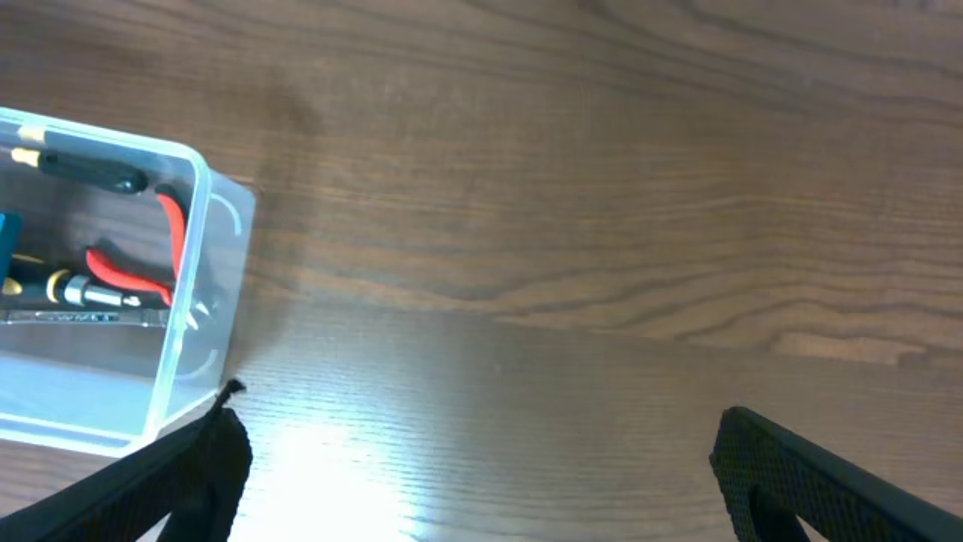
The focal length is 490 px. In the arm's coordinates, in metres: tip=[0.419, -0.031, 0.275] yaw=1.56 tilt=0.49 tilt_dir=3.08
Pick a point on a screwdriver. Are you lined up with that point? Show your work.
Screwdriver: at (38, 283)
Where the gripper would land: (469, 335)
Offset right in the picture ≈ -0.311 m
Offset up in the picture ≈ 0.038 m
Picture right, in the arm's axes = (cos(yaw), sin(yaw)) = (cos(1.56), sin(1.56)) = (0.011, 1.000)
Picture up, in the arm's axes = (-sin(yaw), cos(yaw)) = (-1.000, 0.011)
Move = offset right * picture right + offset up * picture up = -0.311 * (0.011, 1.000) + 0.038 * (-1.000, 0.011) = (-0.041, -0.311) m
New position = tip + move = (0.419, -0.031) + (-0.041, -0.311) = (0.378, -0.342) m
Distance to move = sqrt((-0.041)^2 + (-0.311)^2) = 0.314 m
Lined up (within 0.02 m)? 0.314 >= 0.02, so no
